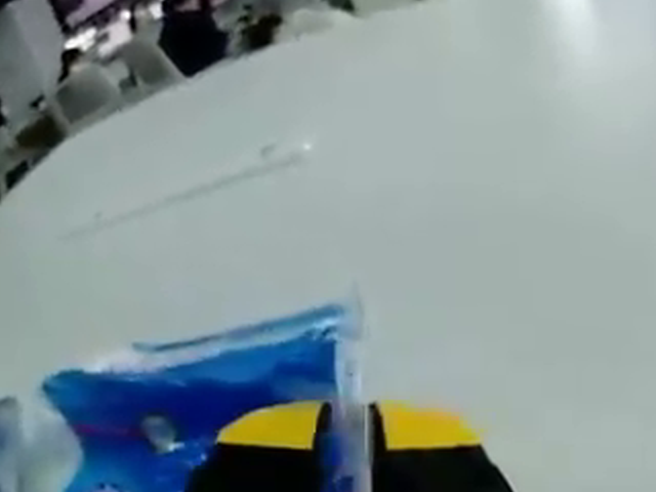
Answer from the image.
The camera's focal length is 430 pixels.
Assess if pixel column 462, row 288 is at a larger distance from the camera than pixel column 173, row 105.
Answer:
nope
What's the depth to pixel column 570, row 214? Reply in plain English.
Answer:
Judging by eye, pixel column 570, row 214 is 0.192 m from the camera.
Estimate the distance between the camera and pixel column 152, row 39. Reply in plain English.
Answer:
From the lens, pixel column 152, row 39 is about 1.929 m away.
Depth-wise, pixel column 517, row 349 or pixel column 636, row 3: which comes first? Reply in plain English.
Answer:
Weighing pixel column 517, row 349 against pixel column 636, row 3 for camera distance, the nearer is pixel column 517, row 349.
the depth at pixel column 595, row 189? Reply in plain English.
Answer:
From where the picture was taken, pixel column 595, row 189 is about 0.197 m away.
